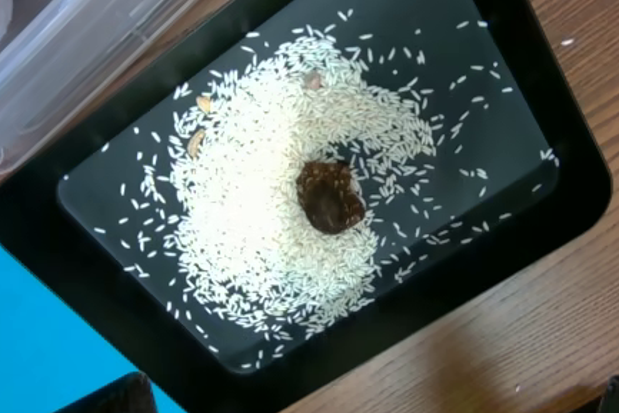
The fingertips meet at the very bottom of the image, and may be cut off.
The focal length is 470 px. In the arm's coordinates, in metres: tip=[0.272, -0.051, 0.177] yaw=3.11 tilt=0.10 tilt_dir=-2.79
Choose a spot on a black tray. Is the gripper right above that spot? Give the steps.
Black tray: pixel (555, 196)
Going straight down, the gripper lands at: (347, 169)
Offset right in the picture ≈ 0.125 m
Offset up in the picture ≈ -0.019 m
Picture right, in the arm's axes = (cos(yaw), sin(yaw)) = (cos(3.11), sin(3.11)) = (-1.000, 0.032)
Picture up, in the arm's axes = (-sin(yaw), cos(yaw)) = (-0.032, -1.000)
Move = offset right × picture right + offset up × picture up = 0.125 × (-1.000, 0.032) + (-0.019) × (-0.032, -1.000) = (-0.124, 0.023) m
New position = tip + move = (0.272, -0.051) + (-0.124, 0.023) = (0.148, -0.028) m
Length of the move = √((-0.124)² + 0.023²) = 0.126 m
Lined up (within 0.02 m)? 0.126 ≥ 0.02, so no
